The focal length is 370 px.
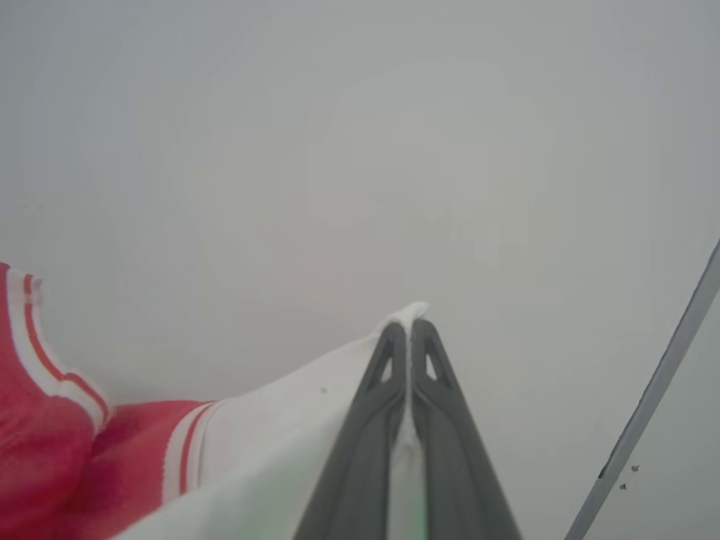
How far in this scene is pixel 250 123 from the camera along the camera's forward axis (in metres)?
0.435

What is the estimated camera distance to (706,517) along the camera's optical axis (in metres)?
0.471

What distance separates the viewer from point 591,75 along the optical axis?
358 mm

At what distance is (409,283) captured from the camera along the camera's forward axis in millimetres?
430

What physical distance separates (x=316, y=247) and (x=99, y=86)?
12.74 inches

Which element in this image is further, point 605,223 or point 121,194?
point 121,194

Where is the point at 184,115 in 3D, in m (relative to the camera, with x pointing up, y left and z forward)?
(0.180, 0.202, 0.449)

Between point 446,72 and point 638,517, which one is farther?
point 638,517

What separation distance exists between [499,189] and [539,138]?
0.222ft

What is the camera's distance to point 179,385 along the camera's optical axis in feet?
1.723

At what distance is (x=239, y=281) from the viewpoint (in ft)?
1.540

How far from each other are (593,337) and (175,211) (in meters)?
0.518

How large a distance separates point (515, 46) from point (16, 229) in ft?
2.131

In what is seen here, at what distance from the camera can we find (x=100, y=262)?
500 mm

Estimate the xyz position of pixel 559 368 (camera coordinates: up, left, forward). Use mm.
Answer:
(-118, -238, 419)

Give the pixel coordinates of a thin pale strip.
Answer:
(711,284)

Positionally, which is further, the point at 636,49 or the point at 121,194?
the point at 121,194

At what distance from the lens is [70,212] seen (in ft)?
1.617
